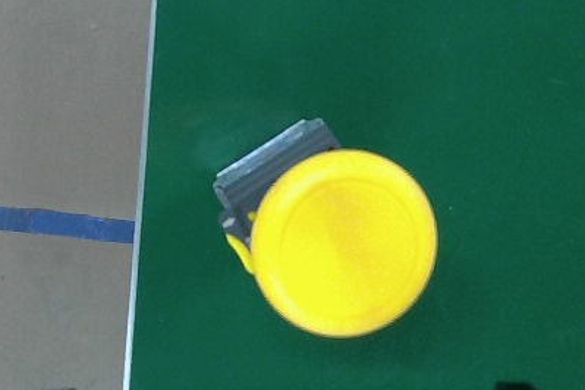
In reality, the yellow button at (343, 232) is 4.3 cm wide.
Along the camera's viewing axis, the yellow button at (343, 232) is 15.6 cm out.
